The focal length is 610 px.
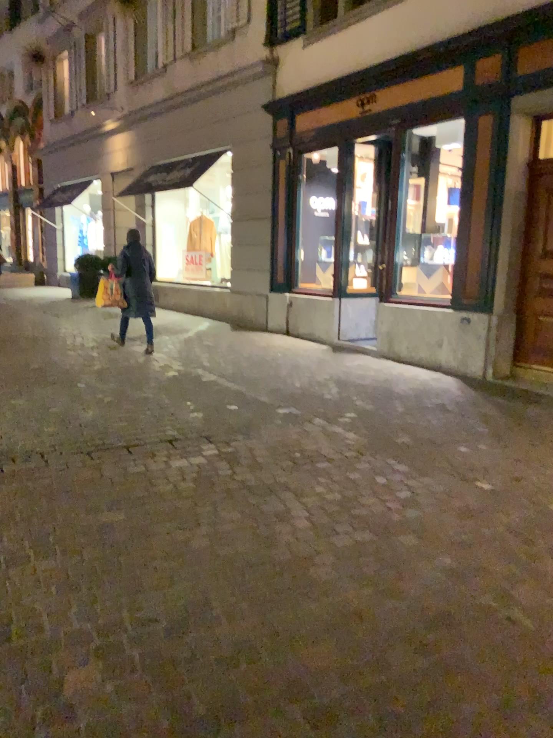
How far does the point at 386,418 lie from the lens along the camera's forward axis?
4.89m

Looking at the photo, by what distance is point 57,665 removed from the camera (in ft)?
6.19

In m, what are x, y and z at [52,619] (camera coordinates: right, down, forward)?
(-0.78, 0.90, 2.12)

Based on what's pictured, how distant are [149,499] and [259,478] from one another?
0.65m

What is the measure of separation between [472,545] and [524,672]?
34.5 inches

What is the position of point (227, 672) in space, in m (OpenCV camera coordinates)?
(-0.15, 0.97, 1.90)

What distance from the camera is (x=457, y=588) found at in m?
2.44

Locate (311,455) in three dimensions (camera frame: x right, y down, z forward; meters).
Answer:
(0.23, 0.61, 3.93)

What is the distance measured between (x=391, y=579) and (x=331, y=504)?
29.6 inches

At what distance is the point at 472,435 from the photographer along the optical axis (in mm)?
4512

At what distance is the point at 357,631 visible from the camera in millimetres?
2119

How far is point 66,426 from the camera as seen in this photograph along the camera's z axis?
4316mm

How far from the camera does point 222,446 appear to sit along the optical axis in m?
3.98

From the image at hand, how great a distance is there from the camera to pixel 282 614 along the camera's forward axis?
2199mm

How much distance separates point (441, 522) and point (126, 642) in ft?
5.50

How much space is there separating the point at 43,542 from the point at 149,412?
2.05 m

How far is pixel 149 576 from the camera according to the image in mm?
2410

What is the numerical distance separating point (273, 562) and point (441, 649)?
770 mm
